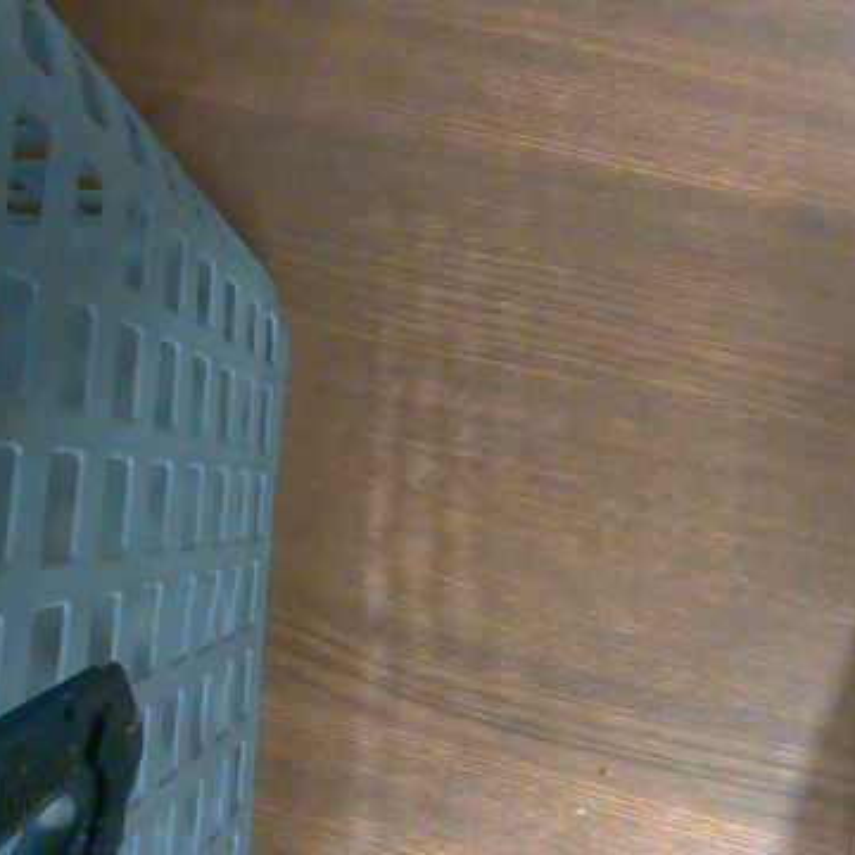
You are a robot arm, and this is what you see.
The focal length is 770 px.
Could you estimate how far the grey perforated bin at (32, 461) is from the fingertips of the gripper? Approximately 13.3 cm.
